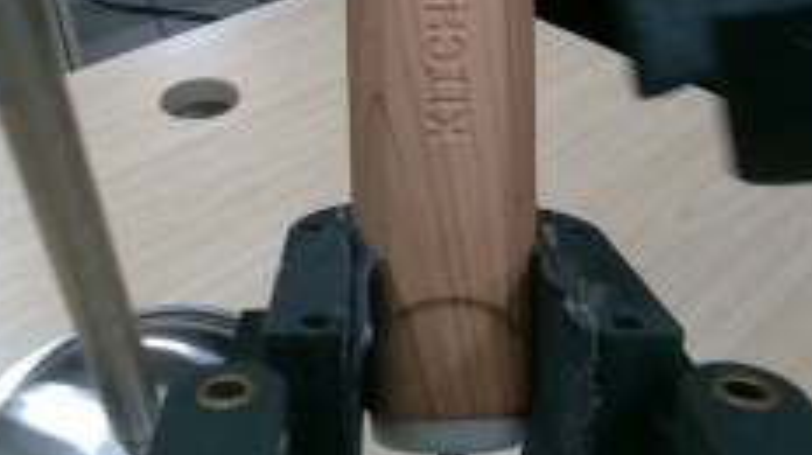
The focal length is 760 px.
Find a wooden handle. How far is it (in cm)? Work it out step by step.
Location: (442, 103)
Edges: (351, 113), (533, 113)
Apparent span = 533 - 351 = 182 px
Real span ≈ 2.3 cm
Depth = focal length * real span / apparent span = 760 * 2.3 / 182 = 9.6 cm
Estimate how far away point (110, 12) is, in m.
1.823
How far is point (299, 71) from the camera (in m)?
0.496
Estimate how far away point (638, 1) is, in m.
0.119
